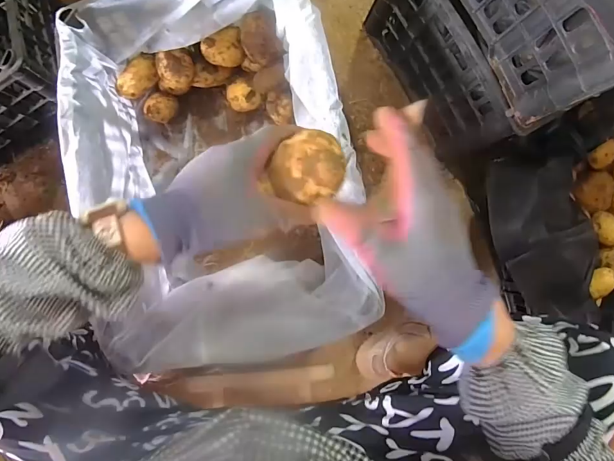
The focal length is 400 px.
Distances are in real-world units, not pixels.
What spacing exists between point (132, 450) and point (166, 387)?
37.8 cm

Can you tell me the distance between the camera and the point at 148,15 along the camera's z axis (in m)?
0.48

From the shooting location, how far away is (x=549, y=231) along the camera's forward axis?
0.49m

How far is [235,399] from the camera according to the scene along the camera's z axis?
2.280 ft

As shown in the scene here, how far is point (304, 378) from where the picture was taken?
69.8 cm

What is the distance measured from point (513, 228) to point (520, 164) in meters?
0.10

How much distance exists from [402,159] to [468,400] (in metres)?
0.19

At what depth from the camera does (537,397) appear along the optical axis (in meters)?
0.21

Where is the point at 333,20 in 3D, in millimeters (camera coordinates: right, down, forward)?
(66, -455, 779)

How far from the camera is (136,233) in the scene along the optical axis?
0.26m

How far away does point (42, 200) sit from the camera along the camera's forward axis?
72.5cm

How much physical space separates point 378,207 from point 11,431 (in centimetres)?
40.4

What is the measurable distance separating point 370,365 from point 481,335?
474 millimetres

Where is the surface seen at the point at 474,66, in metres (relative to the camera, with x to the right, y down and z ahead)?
(0.250, -0.235, 0.507)

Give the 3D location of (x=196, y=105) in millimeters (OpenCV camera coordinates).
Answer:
(-210, -240, 713)

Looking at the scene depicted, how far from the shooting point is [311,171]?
0.31 m

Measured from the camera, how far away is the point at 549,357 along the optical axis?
9.29 inches

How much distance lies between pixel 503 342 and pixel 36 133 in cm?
91.1
